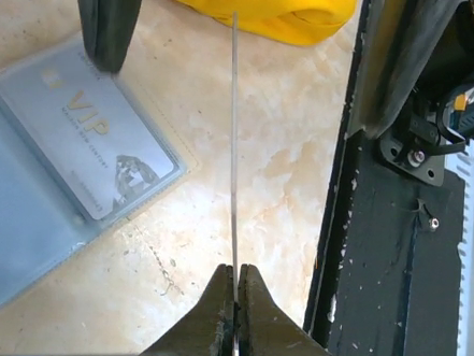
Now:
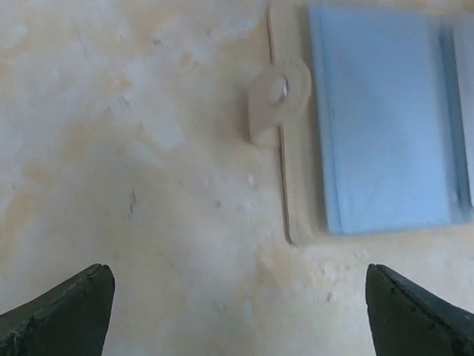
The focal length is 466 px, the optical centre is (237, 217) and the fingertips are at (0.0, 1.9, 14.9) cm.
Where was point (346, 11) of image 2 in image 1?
out of view
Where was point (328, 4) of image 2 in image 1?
out of view
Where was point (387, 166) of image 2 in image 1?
out of view
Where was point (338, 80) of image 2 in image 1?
out of view
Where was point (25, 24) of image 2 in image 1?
out of view
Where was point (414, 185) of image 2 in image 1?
[35, 232]
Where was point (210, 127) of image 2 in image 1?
out of view
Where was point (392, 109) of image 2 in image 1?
out of view
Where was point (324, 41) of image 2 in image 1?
out of view
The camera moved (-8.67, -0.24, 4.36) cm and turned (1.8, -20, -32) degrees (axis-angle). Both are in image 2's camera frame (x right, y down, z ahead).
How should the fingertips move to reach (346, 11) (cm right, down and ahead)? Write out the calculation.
Same point in image 1: out of view, so can't triangulate
Depth ≈ 19.2 cm
Right of the camera = (x - centre x) * depth / focal length = (346 - 237) * 19.2 / 466 = 4.5 cm
Down from the camera = (y - centre y) * depth / focal length = (11 - 217) * 19.2 / 466 = -8.5 cm
From the fingertips = (right, down, depth) - fingertips = (4.5, -8.5, 19.2) - (0.0, 1.9, 14.9) = (4.5, -10.4, 4.3) cm
If I closed now, would that point be between the fingertips? no
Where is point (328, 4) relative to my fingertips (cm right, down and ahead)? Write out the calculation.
Same point in image 1: out of view, so can't triangulate
Depth ≈ 18.9 cm
Right of the camera = (x - centre x) * depth / focal length = (328 - 237) * 18.9 / 466 = 3.7 cm
Down from the camera = (y - centre y) * depth / focal length = (4 - 217) * 18.9 / 466 = -8.6 cm
From the fingertips = (right, down, depth) - fingertips = (3.7, -8.6, 18.9) - (0.0, 1.9, 14.9) = (3.7, -10.5, 4.0) cm
If I closed now, would that point be between the fingertips? no
